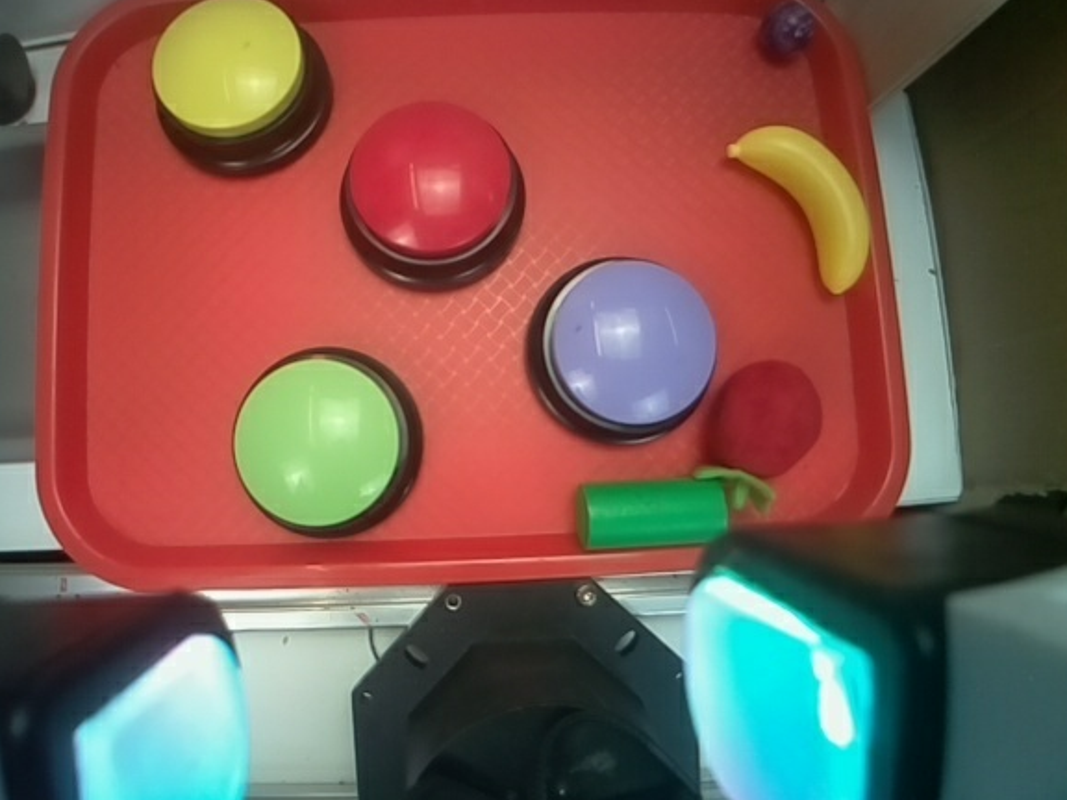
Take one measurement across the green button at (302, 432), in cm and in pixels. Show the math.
True span ~ 7.9 cm
Edges: (249, 394), (384, 491)
Apparent span = sqrt((384 - 249)**2 + (491 - 394)**2) = 166 px
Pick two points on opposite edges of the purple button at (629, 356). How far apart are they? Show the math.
True span ~ 9.1 cm
Edges: (629, 260), (629, 439)
Apparent span = 439 - 260 = 179 px
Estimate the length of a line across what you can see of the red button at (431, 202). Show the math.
True span ~ 8.3 cm
Edges: (431, 102), (431, 262)
Apparent span = 262 - 102 = 160 px
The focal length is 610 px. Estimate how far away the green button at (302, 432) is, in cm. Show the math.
Distance = focal length * true span / apparent span = 610 * 7.9 / 166 = 29.0 cm
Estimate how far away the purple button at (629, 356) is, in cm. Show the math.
Distance = focal length * true span / apparent span = 610 * 9.1 / 179 = 31.0 cm
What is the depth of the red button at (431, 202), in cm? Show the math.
Distance = focal length * true span / apparent span = 610 * 8.3 / 160 = 31.6 cm
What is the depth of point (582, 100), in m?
0.350
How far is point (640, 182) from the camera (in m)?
0.347
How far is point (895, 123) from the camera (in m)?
0.356
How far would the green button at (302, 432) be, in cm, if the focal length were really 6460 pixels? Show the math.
Distance = focal length * true span / apparent span = 6460 * 7.9 / 166 = 307.4 cm
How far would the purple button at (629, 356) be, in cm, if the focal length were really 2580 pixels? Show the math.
Distance = focal length * true span / apparent span = 2580 * 9.1 / 179 = 131.2 cm
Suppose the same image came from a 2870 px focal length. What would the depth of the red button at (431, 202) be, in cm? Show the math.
Distance = focal length * true span / apparent span = 2870 * 8.3 / 160 = 148.9 cm
